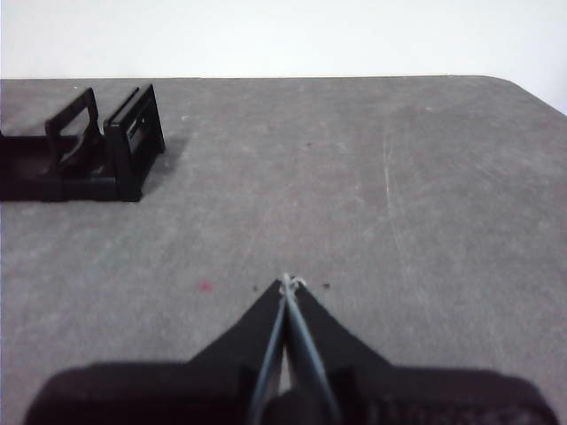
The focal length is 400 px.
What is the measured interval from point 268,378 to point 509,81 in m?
0.813

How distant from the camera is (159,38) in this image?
68.5 cm

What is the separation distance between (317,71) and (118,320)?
58.4 cm

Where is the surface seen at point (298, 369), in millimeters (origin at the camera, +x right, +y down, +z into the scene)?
(2, 41, 103)

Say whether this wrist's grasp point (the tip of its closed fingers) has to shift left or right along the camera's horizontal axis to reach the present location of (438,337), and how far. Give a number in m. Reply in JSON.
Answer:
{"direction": "right", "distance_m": 0.094}

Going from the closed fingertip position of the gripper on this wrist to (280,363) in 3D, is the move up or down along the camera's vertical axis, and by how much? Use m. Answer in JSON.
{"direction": "down", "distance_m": 0.018}

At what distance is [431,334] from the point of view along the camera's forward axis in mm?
257

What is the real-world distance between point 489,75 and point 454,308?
2.000 ft

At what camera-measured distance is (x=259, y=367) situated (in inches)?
3.08

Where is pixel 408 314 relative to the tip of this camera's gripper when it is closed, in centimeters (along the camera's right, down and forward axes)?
(8.0, 4.4, 13.6)

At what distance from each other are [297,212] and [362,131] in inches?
8.21

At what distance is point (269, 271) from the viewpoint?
304mm

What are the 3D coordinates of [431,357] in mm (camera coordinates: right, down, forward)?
(85, 88, 242)

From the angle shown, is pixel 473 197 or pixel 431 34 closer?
pixel 473 197

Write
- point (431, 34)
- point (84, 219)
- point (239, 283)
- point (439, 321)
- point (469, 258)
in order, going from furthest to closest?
point (431, 34)
point (84, 219)
point (469, 258)
point (239, 283)
point (439, 321)

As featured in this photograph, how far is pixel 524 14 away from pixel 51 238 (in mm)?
774

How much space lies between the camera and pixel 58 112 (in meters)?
0.366

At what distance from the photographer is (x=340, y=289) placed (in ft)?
0.946

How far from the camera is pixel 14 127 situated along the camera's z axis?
531mm

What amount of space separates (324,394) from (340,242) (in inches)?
10.21

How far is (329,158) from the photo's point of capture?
459 mm

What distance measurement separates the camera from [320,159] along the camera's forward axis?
45.7 cm

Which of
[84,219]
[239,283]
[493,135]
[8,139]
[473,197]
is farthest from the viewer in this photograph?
[493,135]

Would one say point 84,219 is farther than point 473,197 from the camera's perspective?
No

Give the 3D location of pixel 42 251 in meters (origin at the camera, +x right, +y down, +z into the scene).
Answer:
(-0.199, 0.032, 0.322)

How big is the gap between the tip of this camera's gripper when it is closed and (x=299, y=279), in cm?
16.5

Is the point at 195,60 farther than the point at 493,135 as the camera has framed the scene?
Yes
